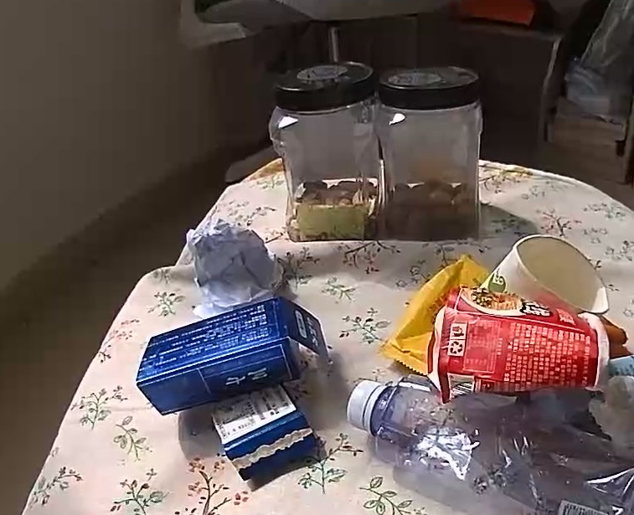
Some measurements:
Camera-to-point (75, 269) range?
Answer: Around 114.3 cm.
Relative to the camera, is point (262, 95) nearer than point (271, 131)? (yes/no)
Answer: No.
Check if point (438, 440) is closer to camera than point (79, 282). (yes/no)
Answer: Yes.
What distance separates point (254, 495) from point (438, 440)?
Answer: Around 12.3 cm.
